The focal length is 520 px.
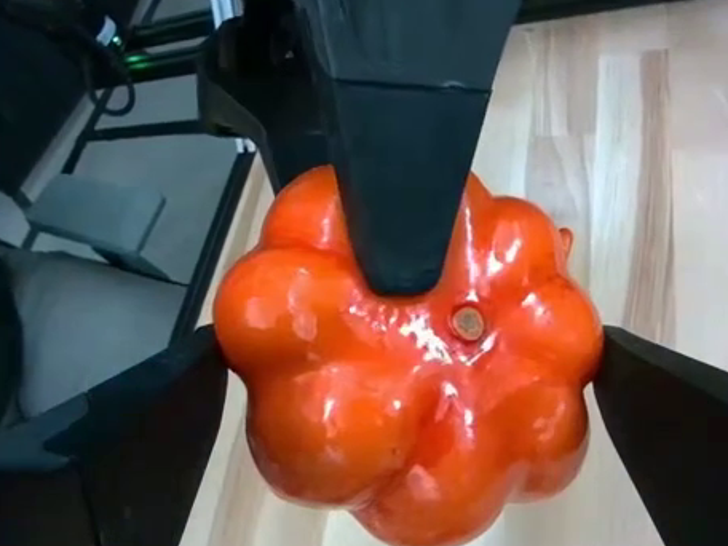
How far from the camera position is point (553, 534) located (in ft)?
0.827

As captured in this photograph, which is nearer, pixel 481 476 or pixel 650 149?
pixel 481 476

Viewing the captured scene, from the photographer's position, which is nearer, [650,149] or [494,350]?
[494,350]

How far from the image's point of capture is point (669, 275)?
283 mm

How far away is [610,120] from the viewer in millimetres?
338

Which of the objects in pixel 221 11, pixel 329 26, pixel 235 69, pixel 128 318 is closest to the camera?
pixel 329 26

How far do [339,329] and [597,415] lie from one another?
8.91 inches

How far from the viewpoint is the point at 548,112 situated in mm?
359

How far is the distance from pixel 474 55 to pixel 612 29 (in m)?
0.365

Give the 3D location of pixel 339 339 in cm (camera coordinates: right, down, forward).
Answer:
(-0.4, 1.1, 8.7)

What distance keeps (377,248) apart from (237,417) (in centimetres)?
29.4

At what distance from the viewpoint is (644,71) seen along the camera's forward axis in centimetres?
34.5

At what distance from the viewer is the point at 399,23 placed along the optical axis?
7.4 centimetres

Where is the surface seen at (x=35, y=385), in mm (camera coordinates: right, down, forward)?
(-424, 145, 676)

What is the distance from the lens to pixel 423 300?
0.297 feet

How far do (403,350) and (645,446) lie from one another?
4.5 centimetres

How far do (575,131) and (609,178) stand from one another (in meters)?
0.044

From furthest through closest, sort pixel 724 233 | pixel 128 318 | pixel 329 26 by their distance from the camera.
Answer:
pixel 128 318 > pixel 724 233 > pixel 329 26

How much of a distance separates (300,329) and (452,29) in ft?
0.170

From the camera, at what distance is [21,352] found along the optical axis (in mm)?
697

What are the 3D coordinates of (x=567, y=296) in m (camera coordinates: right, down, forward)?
(0.038, 0.004, 0.096)

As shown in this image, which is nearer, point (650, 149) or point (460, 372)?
point (460, 372)

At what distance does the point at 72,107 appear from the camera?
85.63 inches
